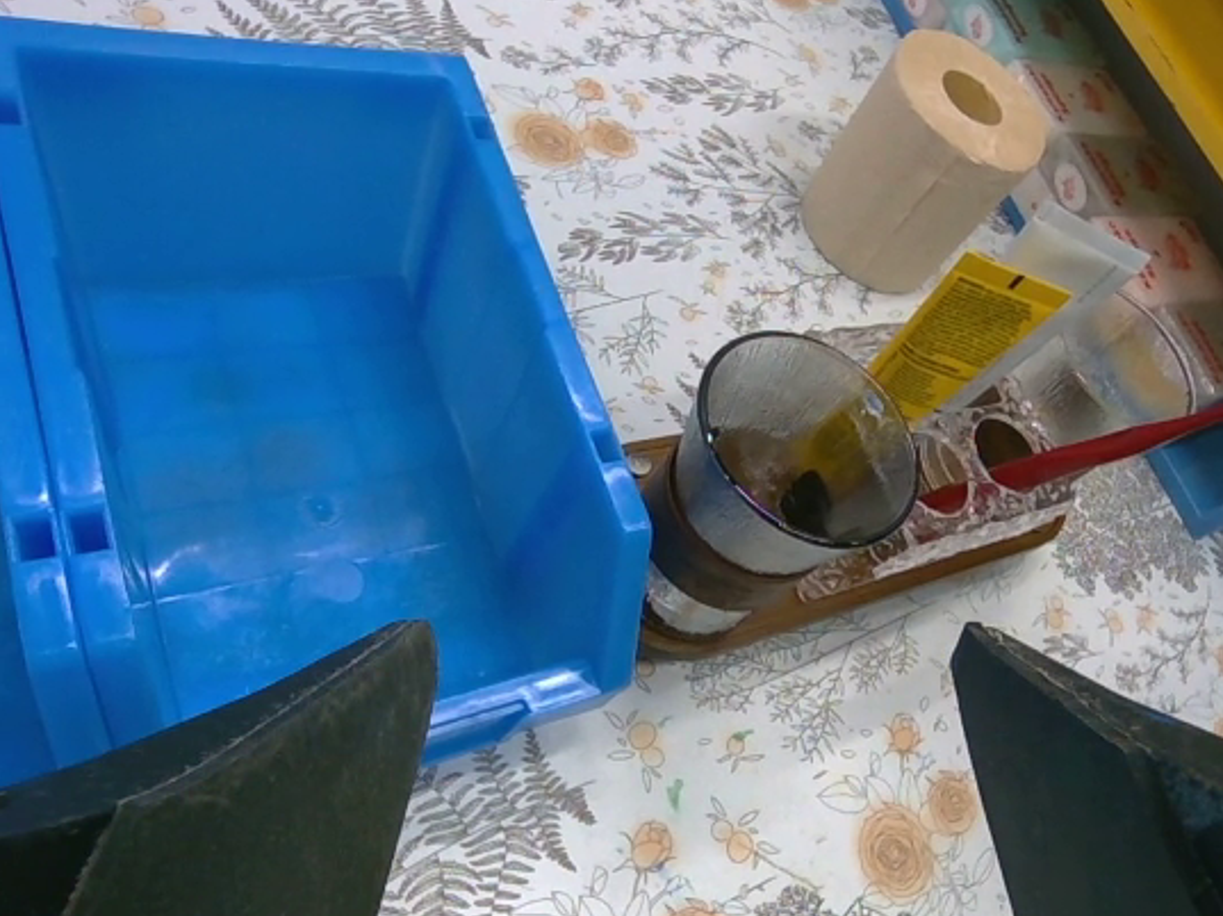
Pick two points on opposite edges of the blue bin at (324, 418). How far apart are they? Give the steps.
Real size ≈ 14.9 cm
Opposite edges: (41, 422), (567, 325)
Size in pixels = √((567 − 41)² + (422 − 325)²) = 535 px
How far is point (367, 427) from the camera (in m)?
0.375
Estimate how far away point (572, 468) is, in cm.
29.6
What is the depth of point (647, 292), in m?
0.477
